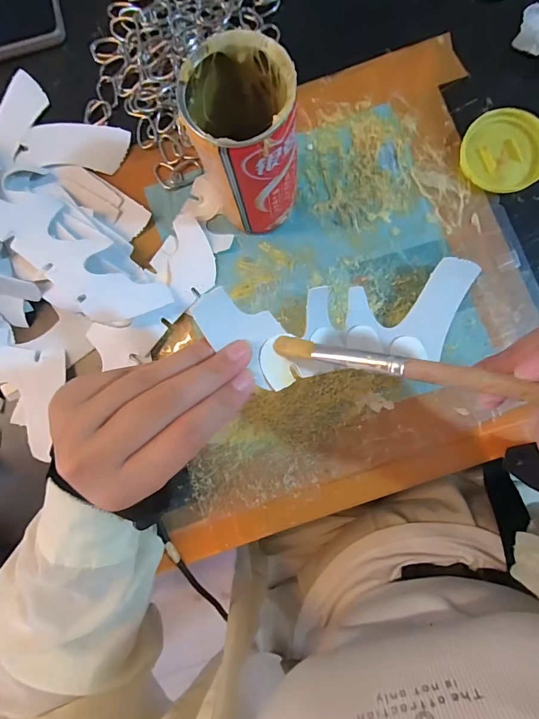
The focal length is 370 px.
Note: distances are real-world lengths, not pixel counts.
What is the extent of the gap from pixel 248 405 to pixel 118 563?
14.2 cm

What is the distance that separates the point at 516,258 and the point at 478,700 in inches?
11.27

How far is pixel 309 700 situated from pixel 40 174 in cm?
43.7

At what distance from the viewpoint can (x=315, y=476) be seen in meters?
0.297

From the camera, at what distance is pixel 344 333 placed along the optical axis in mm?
248

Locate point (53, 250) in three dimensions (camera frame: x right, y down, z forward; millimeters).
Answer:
(-166, -84, 286)

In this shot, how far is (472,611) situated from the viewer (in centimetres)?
25.8

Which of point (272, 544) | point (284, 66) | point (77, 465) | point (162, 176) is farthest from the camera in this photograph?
point (272, 544)

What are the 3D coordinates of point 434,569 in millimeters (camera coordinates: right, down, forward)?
(151, 192, 338)

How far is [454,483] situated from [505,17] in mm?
428

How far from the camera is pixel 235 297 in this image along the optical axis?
0.315 m

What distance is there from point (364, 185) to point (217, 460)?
0.843 feet

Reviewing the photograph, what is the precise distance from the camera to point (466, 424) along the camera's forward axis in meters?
0.289

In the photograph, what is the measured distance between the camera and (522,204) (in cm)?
29.6

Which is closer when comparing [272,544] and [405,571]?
[405,571]

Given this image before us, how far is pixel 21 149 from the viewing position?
0.338 meters

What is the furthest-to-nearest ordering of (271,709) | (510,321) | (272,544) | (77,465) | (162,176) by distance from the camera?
(272,544) → (162,176) → (510,321) → (271,709) → (77,465)

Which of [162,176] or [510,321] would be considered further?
[162,176]

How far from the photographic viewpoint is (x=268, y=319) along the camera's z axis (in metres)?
0.208

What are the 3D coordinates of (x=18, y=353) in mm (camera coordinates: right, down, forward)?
(-216, -5, 319)

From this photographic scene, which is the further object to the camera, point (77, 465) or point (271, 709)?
point (271, 709)

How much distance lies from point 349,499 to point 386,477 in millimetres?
34

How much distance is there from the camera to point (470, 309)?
29.3 centimetres
